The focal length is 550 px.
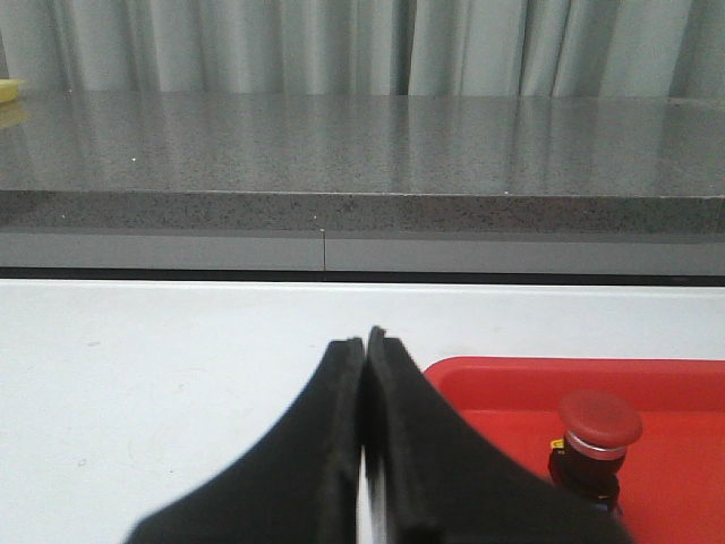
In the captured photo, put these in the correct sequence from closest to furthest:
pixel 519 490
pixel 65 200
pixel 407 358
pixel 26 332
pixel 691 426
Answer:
1. pixel 519 490
2. pixel 407 358
3. pixel 691 426
4. pixel 26 332
5. pixel 65 200

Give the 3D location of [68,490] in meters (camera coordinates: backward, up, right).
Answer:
(-0.330, -0.143, -0.174)

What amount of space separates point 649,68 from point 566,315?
0.772 metres

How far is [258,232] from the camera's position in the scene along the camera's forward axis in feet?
1.839

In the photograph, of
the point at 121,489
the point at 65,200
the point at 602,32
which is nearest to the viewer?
the point at 121,489

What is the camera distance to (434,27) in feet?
3.414

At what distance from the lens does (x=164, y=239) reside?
0.567 meters

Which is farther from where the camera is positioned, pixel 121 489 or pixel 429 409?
pixel 121 489

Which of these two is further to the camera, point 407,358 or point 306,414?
point 407,358

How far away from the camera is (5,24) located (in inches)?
39.80

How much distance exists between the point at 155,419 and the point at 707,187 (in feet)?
1.751

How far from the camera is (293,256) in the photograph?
57.5 centimetres

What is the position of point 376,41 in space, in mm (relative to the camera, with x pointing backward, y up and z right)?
(-1046, 385, 25)

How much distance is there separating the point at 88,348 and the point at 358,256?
259mm

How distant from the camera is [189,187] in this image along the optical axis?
0.547m

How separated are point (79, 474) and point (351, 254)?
311 mm

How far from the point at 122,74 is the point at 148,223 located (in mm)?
668

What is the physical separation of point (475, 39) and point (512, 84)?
0.112m

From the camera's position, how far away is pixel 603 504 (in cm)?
27.9

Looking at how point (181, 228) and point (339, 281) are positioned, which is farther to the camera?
point (339, 281)

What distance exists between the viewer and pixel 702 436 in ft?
1.216

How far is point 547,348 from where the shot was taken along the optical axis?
469 mm

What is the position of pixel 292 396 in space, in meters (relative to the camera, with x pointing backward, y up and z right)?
(-0.411, -0.110, -0.052)
